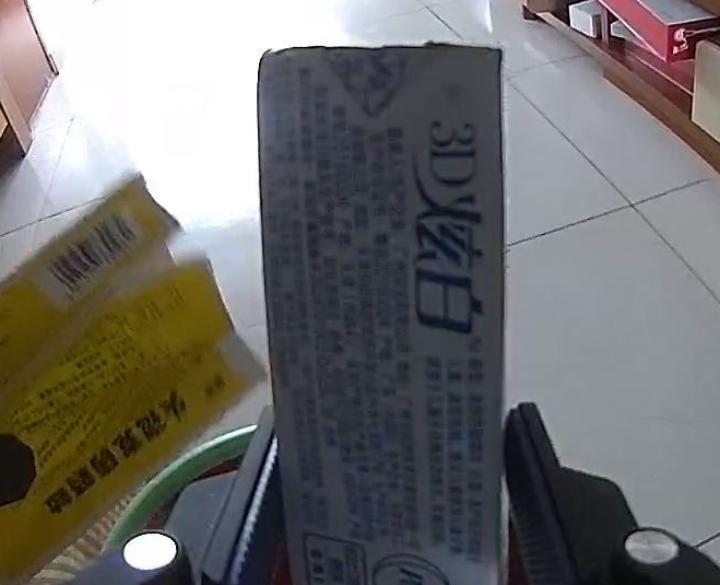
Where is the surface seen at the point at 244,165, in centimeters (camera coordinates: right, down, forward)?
(-26.5, -28.6, 149.9)

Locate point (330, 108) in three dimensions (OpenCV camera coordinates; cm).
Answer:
(-0.4, -2.4, 8.5)

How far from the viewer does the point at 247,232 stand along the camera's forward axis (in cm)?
130.2

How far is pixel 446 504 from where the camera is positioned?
0.308 ft

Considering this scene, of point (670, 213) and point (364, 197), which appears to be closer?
point (364, 197)

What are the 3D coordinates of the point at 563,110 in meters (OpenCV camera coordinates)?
(0.444, -0.396, 1.392)

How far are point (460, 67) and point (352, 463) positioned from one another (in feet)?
0.187

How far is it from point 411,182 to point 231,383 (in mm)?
137

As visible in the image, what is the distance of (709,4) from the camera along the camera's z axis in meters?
0.943

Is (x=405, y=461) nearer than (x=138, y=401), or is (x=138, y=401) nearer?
(x=405, y=461)

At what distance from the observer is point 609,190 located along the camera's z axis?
116.0 cm

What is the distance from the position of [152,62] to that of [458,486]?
2354 mm

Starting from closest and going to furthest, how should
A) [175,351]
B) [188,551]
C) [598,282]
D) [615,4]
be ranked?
[188,551] < [175,351] < [598,282] < [615,4]

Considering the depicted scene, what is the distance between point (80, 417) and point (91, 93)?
2.220 m

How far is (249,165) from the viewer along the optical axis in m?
1.493

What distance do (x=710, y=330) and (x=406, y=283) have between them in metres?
0.942

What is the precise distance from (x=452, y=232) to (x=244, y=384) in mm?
139

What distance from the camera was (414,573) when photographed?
9.9 cm

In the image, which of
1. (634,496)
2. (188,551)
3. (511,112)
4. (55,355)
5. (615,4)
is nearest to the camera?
(188,551)

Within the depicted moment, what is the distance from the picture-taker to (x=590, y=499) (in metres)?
0.085

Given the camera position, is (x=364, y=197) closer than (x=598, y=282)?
Yes

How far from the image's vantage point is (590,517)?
0.267 ft

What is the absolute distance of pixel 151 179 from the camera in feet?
5.060
